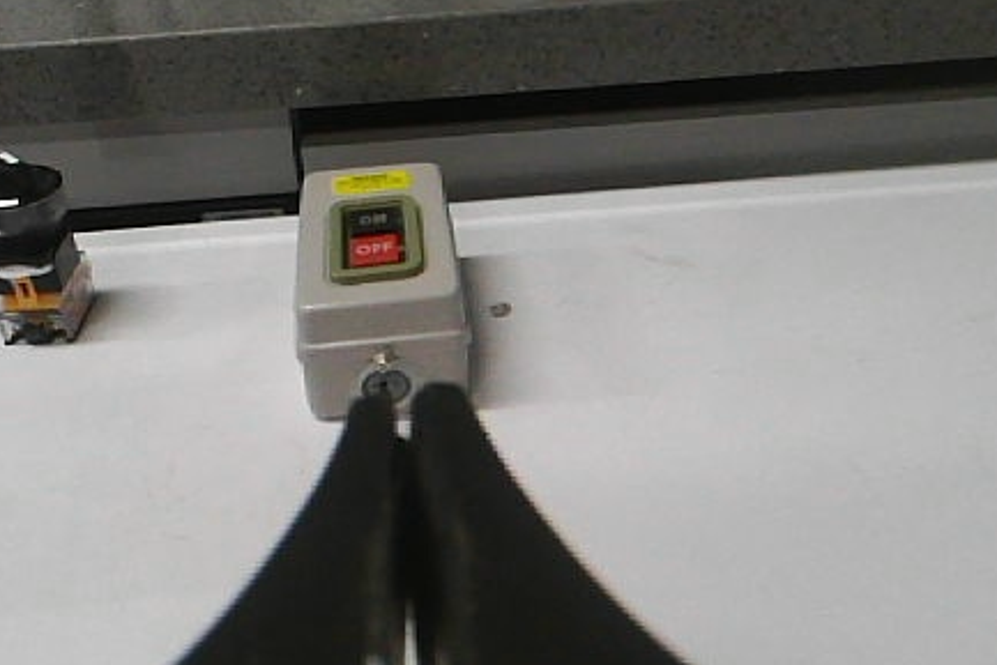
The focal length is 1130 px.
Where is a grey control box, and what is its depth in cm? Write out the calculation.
Position in the image: (376, 302)
Edge pixels: (295, 297), (460, 283)
Apparent size = √((460 − 295)² + (297 − 283)²) = 166 px
True size ≈ 5.6 cm
Depth = focal length × true size / apparent size = 1130 × 5.6 / 166 = 38.1 cm
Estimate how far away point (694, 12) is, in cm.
48.3
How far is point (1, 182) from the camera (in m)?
0.433
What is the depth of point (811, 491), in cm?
35.1
